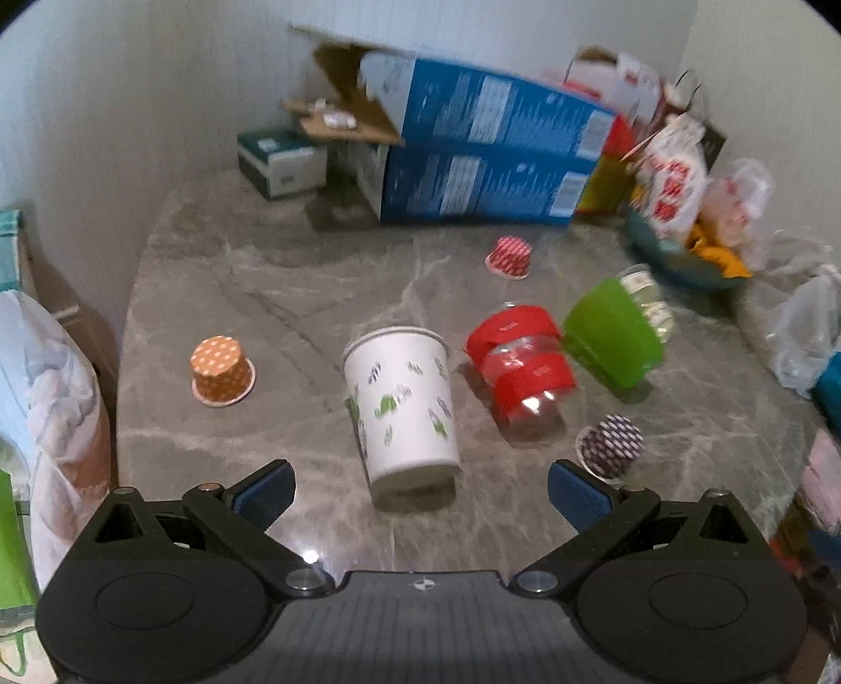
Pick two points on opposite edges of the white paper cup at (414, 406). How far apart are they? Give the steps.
True span: about 5.4 cm
Edge pixels: (356, 413), (451, 402)
Apparent span = sqrt((451 - 356)^2 + (413 - 402)^2) = 96 px
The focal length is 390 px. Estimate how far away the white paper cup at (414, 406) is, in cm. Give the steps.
Depth = focal length * true span / apparent span = 390 * 5.4 / 96 = 21.9 cm
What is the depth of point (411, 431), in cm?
20.1
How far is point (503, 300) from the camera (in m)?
0.38
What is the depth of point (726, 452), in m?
0.30
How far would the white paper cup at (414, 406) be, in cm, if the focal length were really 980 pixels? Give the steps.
Depth = focal length * true span / apparent span = 980 * 5.4 / 96 = 55.1 cm
